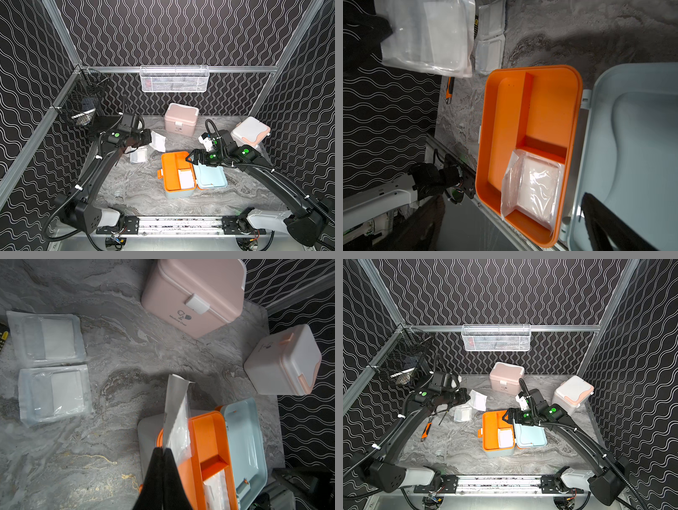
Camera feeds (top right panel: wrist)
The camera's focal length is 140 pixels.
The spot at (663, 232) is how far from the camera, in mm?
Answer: About 144 mm from the camera.
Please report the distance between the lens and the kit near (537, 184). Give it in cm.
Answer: Looks like 21.0 cm.
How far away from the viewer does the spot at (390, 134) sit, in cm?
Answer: About 60.7 cm.
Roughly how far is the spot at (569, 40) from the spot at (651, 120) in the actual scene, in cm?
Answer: ~20.9 cm
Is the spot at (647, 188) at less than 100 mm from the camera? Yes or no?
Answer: No
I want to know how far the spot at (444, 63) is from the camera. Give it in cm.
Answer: It's roughly 20.5 cm from the lens.
